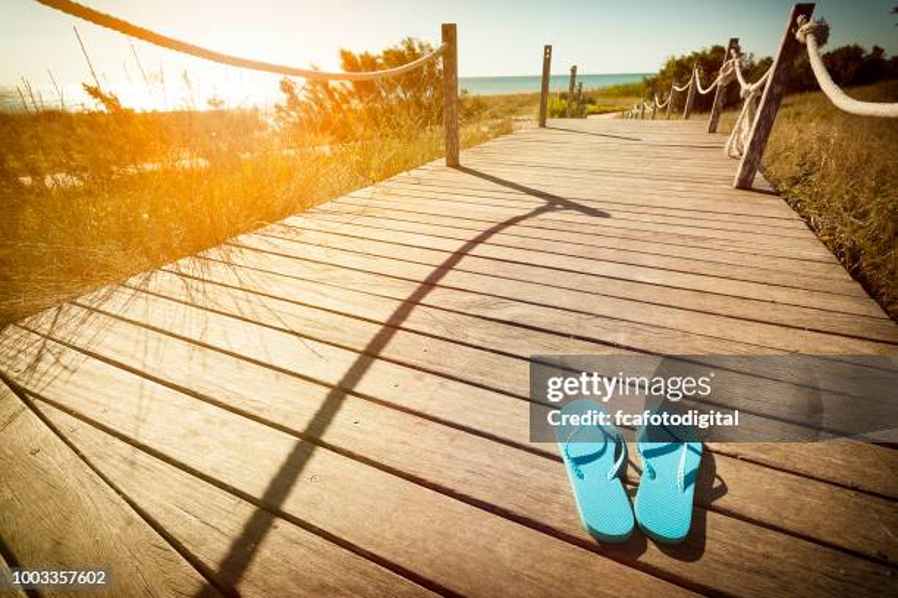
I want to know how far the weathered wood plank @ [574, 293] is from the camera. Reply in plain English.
Looks like 1191 mm.
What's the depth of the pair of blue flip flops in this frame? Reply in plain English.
I'd estimate 722 mm.
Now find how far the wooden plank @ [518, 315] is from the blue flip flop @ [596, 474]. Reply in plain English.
That's roughly 448 mm.
